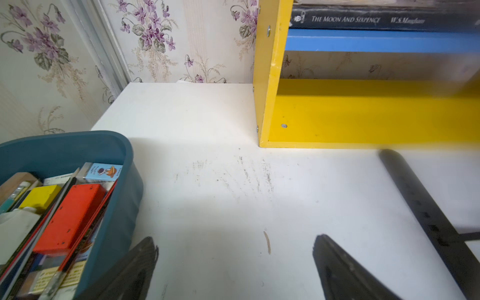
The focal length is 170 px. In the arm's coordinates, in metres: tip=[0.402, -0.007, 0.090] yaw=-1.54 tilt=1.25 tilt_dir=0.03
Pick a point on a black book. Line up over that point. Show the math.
Black book: at (409, 18)
Going straight down, the gripper lands at: (235, 275)
Error right in the picture ≈ 0.167 m
Error up in the picture ≈ 0.171 m
Picture right, in the arm's axes = (cos(yaw), sin(yaw)) = (cos(-1.54), sin(-1.54)) = (0.031, -1.000)
Picture up, in the arm's axes = (-sin(yaw), cos(yaw)) = (1.000, 0.031)
Move = error right · picture right + error up · picture up = 0.167 · (0.031, -1.000) + 0.171 · (1.000, 0.031) = (0.176, -0.162) m
Goal = tip + move = (0.402, -0.007) + (0.176, -0.162) = (0.578, -0.169) m
Length of the move = √(0.176² + (-0.162)²) = 0.239 m
Lined up to begin with (within 0.02 m)? 0.239 ≥ 0.02, so no
